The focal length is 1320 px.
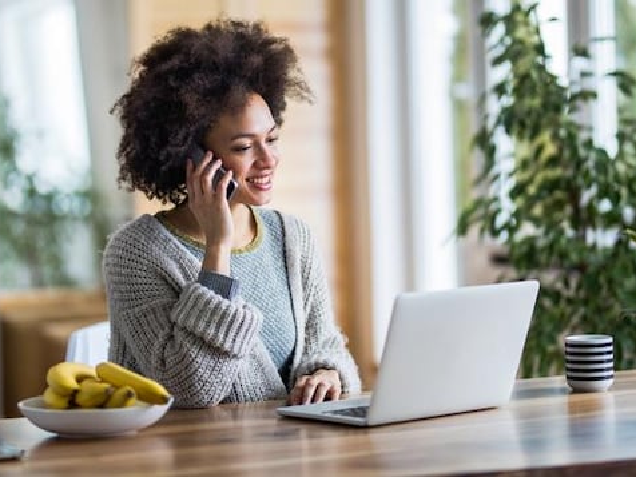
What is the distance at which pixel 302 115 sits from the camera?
604cm

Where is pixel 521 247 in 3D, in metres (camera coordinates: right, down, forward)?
(0.59, 0.03, 3.83)

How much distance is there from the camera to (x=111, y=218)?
684 cm

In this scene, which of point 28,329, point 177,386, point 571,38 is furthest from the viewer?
point 28,329

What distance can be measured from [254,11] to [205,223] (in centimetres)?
349

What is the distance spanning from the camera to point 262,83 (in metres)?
2.85

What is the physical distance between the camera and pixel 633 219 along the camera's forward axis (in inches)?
145

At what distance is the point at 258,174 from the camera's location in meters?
2.73

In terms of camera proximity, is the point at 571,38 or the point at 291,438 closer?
the point at 291,438

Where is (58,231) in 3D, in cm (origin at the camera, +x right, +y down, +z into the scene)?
(-133, -3, 671)

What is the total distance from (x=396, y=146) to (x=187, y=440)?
4074mm

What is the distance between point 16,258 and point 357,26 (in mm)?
2142

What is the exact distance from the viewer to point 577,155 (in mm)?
3739

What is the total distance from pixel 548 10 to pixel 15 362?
2.87 metres

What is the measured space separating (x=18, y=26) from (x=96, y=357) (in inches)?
172

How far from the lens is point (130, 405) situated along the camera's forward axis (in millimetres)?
2069

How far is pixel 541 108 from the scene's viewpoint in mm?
3783

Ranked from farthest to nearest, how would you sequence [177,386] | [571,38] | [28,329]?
[28,329], [571,38], [177,386]

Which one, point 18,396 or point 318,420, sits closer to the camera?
point 318,420

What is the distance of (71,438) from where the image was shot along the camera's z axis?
2.08 meters

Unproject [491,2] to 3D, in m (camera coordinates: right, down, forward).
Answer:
(0.71, -0.98, 5.45)

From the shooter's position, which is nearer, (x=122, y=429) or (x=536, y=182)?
(x=122, y=429)

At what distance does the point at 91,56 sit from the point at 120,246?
14.6 feet
